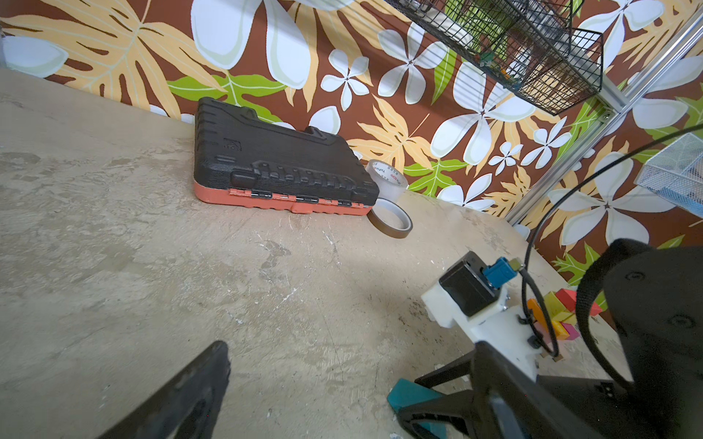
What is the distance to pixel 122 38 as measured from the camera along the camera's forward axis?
14.34 inches

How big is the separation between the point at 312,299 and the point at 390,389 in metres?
0.111

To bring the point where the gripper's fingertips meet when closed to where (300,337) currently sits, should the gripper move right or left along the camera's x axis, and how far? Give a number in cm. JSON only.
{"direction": "left", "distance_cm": 4.6}

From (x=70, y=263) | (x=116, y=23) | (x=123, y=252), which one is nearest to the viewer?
(x=70, y=263)

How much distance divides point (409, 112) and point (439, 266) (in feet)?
1.047

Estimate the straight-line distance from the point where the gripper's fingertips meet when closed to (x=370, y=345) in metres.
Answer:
0.183

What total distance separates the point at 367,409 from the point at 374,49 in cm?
50.5

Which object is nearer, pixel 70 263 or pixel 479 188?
pixel 70 263

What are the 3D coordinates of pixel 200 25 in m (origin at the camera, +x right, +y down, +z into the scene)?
(-0.228, -0.274, 0.376)

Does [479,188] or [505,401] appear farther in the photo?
[479,188]

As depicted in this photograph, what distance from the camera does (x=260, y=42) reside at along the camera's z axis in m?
0.407

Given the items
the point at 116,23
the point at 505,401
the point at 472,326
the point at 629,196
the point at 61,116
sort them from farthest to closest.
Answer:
the point at 629,196
the point at 116,23
the point at 61,116
the point at 472,326
the point at 505,401

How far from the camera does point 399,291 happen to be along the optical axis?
340mm

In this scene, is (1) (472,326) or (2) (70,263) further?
(2) (70,263)

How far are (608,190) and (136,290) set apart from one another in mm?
992

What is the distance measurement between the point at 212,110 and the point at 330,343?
0.340 meters

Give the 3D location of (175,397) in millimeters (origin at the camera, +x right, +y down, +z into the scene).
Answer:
(-47, 46, 67)

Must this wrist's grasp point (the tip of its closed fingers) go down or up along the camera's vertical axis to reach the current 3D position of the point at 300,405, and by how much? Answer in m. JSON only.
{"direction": "down", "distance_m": 0.089}

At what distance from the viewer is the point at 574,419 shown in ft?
0.199

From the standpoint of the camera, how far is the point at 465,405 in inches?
6.46

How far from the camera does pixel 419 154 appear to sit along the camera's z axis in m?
0.619

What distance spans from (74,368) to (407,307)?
0.303 metres

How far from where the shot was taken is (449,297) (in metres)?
0.176

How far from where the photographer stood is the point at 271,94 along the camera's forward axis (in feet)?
1.501

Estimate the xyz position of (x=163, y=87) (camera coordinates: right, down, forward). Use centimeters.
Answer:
(-31.3, -20.2, 41.2)

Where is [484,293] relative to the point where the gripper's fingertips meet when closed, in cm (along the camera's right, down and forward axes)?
(9.2, -0.2, 7.2)

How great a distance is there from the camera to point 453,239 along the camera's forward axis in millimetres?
534
